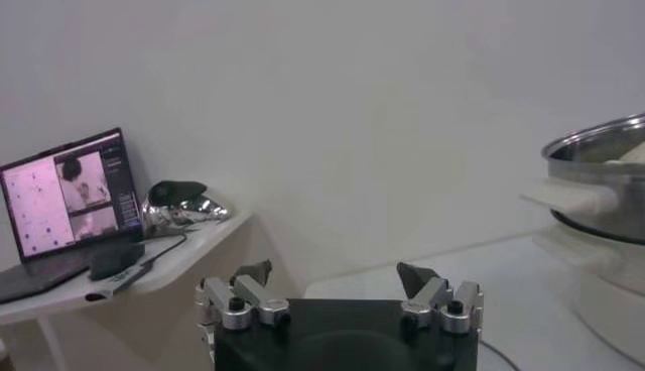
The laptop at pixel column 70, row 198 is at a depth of 0.779 meters.
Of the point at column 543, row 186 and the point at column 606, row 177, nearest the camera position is the point at column 606, row 177.
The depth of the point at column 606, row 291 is 0.339 meters.
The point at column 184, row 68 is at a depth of 0.718 meters.
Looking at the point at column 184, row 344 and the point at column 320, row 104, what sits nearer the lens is the point at column 320, row 104.
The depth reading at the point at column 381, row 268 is 0.738 meters.
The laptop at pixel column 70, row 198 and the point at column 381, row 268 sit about 0.748 meters from each other.
